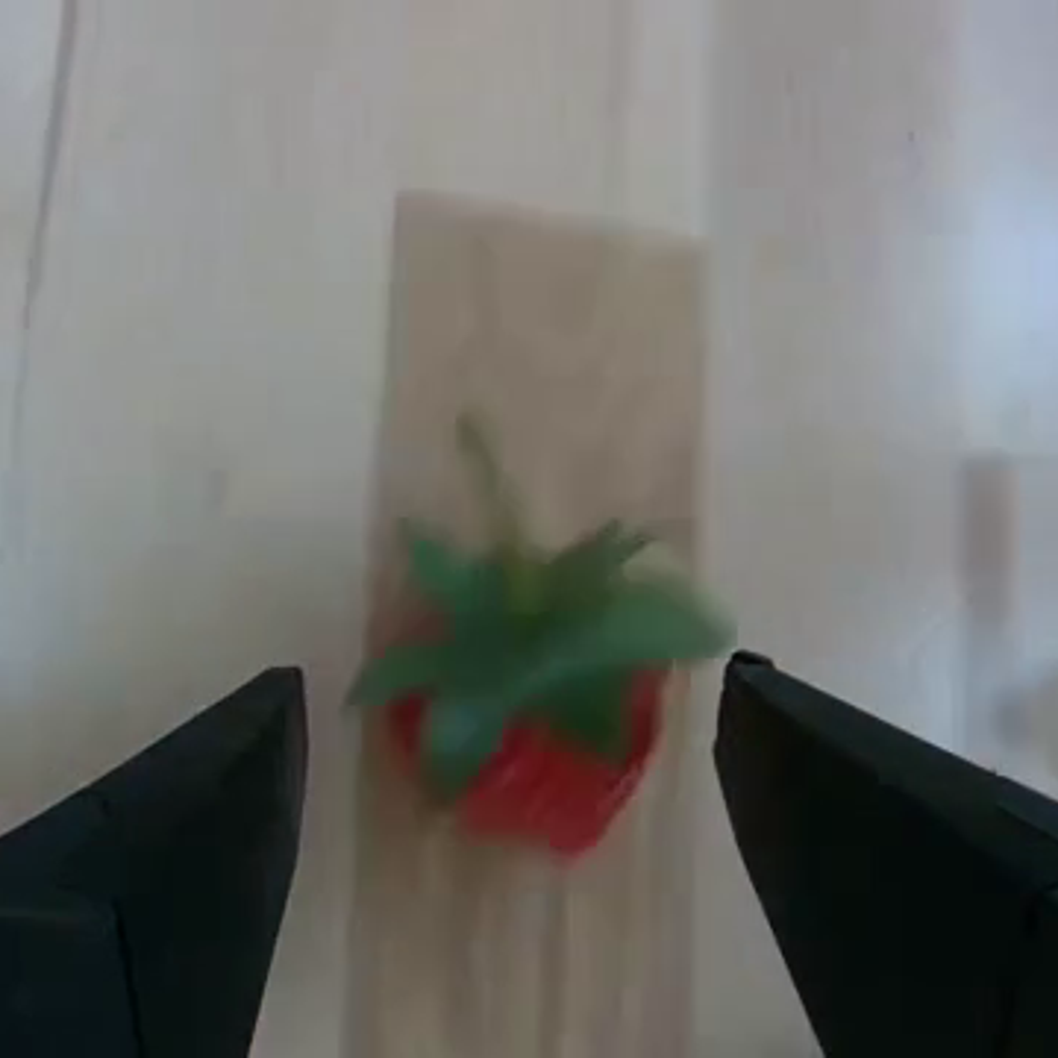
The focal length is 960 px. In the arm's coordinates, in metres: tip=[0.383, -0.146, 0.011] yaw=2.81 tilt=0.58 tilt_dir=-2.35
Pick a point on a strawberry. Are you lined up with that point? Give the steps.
Strawberry: at (533, 706)
Going straight down, the gripper lands at: (505, 705)
Gap right in the picture ≈ -0.002 m
Gap up in the picture ≈ -0.001 m
Picture right, in the arm's axes = (cos(yaw), sin(yaw)) = (cos(2.81), sin(2.81)) = (-0.946, 0.326)
Picture up, in the arm's axes = (-sin(yaw), cos(yaw)) = (-0.326, -0.946)
Move = gap right × picture right + gap up × picture up = -0.002 × (-0.946, 0.326) + (-0.001) × (-0.326, -0.946) = (0.002, 0.000) m
New position = tip + move = (0.383, -0.146) + (0.002, 0.000) = (0.385, -0.146) m
Length of the move = √(0.002² + 0.000²) = 0.002 m
Lined up (within 0.02 m)? 0.002 < 0.02, so yes
